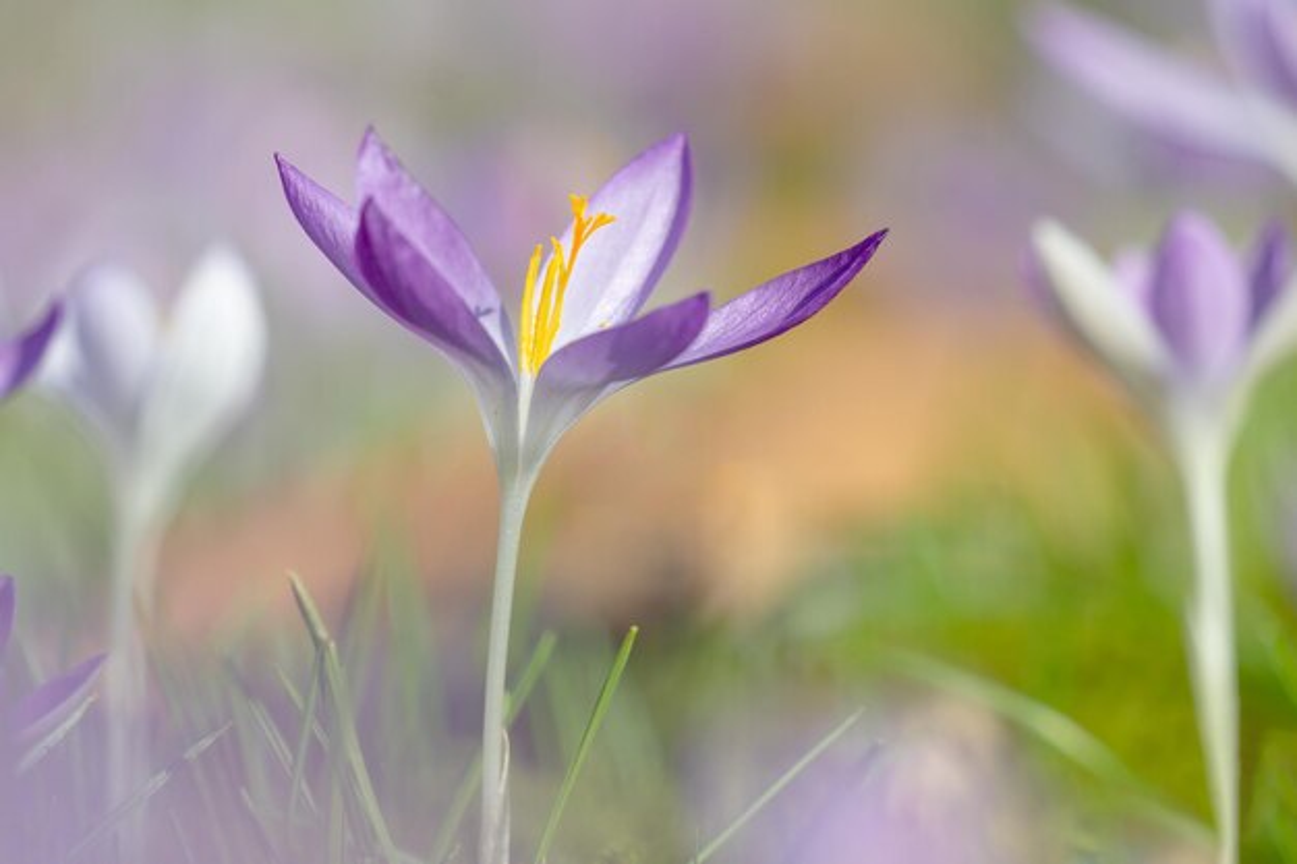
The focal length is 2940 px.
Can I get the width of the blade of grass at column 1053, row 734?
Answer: 0.3 cm
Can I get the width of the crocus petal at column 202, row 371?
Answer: 1.1 cm
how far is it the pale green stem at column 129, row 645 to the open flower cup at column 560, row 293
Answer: 7.8 cm
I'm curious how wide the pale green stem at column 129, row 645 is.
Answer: 0.3 cm
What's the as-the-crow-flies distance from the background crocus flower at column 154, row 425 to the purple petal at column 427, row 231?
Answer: 8.4 cm
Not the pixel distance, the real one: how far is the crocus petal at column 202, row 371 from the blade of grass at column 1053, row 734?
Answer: 9.9 cm
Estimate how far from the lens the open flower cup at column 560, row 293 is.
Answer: 24.6 cm
